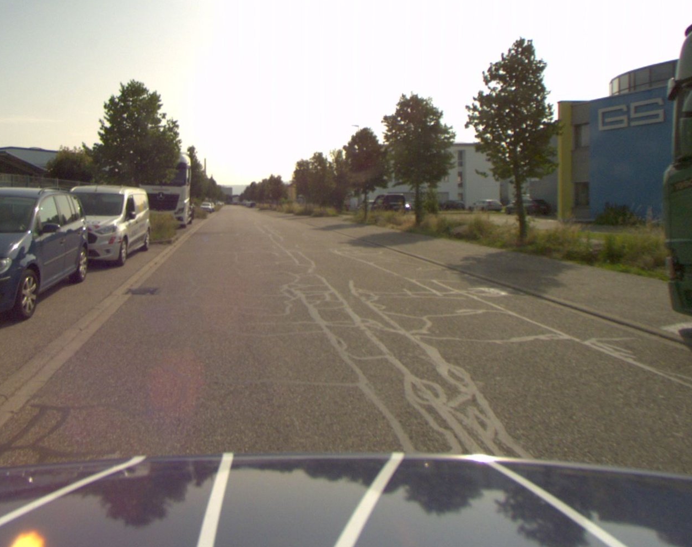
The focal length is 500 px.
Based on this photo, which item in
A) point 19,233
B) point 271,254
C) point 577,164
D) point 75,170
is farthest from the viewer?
point 577,164

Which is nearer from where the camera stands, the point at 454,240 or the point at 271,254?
the point at 271,254

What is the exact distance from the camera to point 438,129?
2170 cm

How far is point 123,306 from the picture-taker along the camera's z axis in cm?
738

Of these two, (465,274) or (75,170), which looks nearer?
(465,274)

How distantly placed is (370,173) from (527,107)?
15044 millimetres

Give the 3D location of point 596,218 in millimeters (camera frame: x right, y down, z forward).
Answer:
(13080, -3256, 31398)

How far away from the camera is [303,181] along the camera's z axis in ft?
175

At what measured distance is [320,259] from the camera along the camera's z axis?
13553 millimetres

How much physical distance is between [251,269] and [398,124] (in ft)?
43.5

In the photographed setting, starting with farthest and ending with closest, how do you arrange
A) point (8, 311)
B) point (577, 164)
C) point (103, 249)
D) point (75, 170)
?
point (577, 164), point (75, 170), point (103, 249), point (8, 311)

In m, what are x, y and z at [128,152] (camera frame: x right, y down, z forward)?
(-7.13, -3.87, 14.98)

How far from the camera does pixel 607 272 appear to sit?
38.9 ft

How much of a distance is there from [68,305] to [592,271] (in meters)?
10.7

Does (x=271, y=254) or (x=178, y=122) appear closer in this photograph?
(x=271, y=254)

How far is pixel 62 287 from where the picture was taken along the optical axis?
6.99 m

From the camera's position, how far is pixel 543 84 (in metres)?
15.3

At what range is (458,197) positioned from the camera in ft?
255

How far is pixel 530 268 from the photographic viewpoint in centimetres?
1266

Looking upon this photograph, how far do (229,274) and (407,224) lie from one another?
14.4 metres

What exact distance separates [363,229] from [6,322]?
815 inches

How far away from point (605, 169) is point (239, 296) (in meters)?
27.7

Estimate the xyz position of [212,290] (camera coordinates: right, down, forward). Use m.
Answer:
(-2.44, 0.32, 8.79)
